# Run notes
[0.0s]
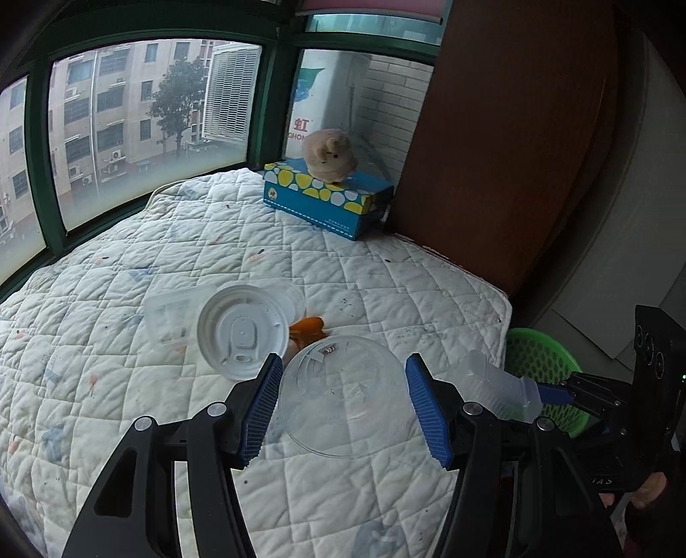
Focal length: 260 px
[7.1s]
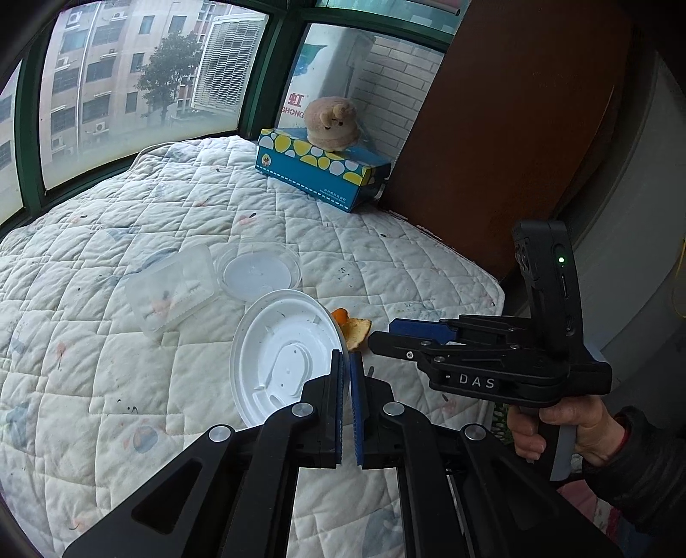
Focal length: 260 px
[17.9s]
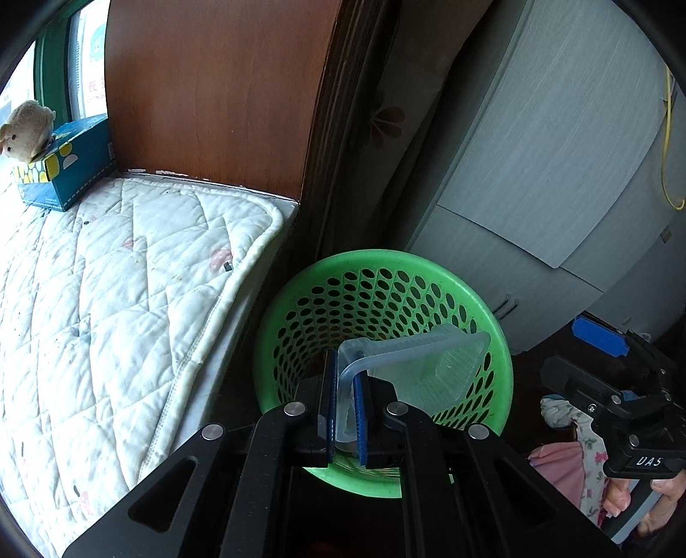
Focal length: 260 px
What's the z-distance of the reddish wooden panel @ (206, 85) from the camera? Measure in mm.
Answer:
169
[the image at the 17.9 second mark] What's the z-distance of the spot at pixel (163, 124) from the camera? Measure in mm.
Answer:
201
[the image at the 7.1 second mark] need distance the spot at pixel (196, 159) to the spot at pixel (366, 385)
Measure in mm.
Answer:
558
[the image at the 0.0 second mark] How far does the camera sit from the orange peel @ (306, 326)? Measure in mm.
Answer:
279
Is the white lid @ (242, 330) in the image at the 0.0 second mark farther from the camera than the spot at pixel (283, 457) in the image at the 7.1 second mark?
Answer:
Yes
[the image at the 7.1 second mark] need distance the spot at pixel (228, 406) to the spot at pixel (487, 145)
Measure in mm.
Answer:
509
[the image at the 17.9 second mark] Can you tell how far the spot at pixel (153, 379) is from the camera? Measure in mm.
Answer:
135
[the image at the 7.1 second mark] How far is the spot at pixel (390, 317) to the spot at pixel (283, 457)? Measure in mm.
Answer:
255
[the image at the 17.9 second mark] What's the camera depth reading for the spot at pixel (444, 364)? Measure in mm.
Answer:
156
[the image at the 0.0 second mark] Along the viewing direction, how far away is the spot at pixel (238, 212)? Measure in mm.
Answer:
483
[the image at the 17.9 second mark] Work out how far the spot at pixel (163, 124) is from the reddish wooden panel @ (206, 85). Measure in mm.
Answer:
80
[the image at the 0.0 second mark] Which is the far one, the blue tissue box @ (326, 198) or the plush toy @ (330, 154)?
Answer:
blue tissue box
